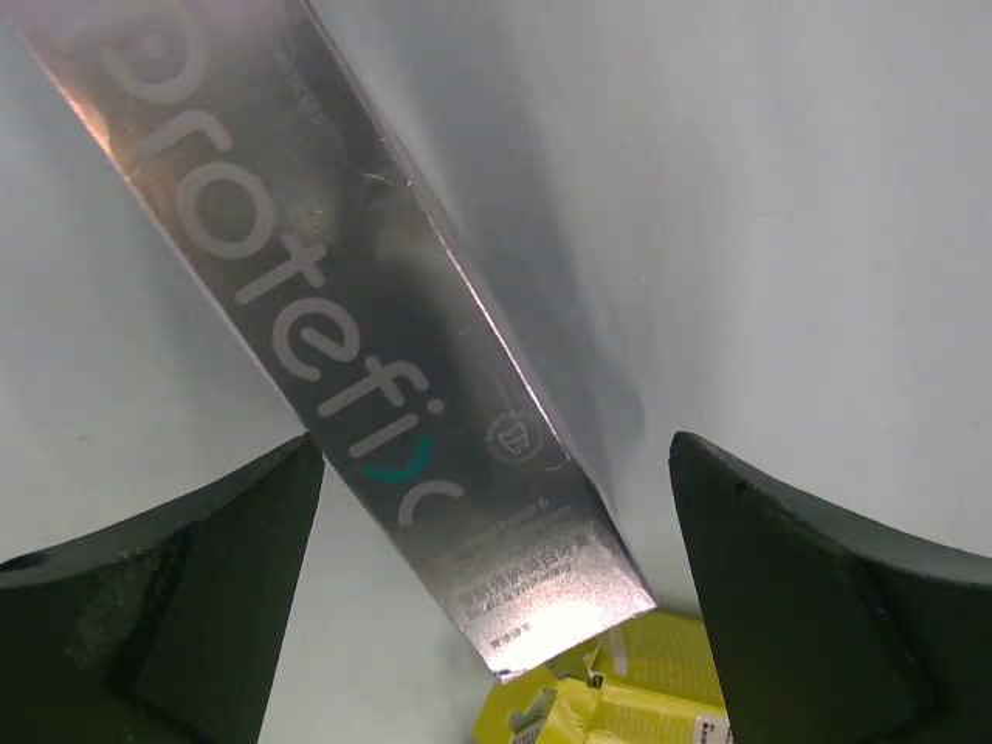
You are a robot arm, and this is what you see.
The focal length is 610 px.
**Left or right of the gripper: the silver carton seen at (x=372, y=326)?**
left

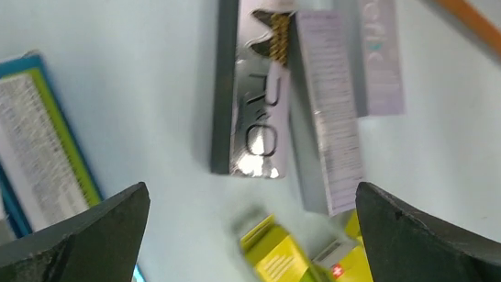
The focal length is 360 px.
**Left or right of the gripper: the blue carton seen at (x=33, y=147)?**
left

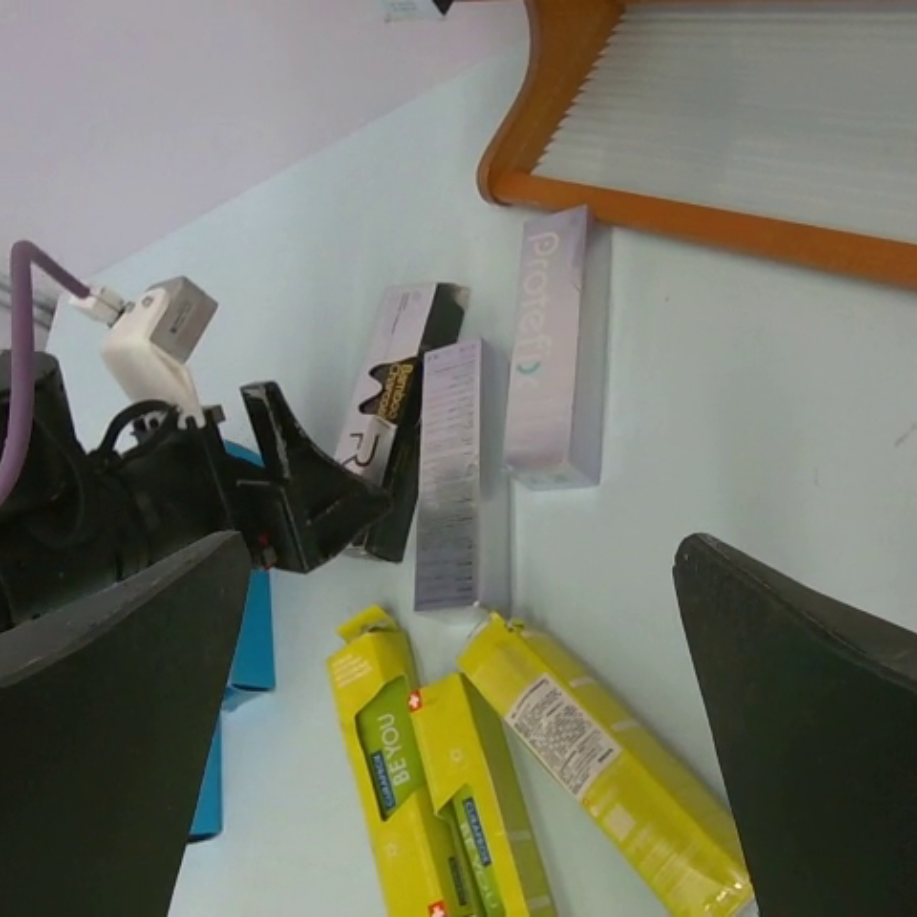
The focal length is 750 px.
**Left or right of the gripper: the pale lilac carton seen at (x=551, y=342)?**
right

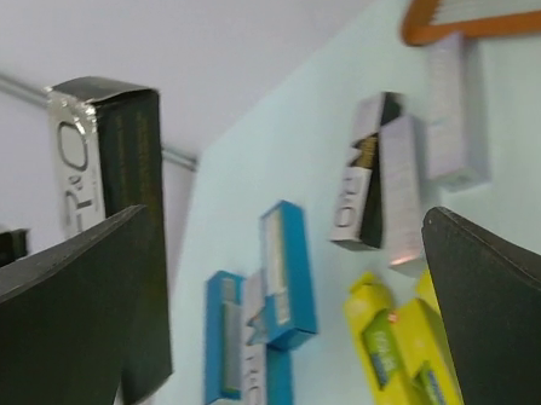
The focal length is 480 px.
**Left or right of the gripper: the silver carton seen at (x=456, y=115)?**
right

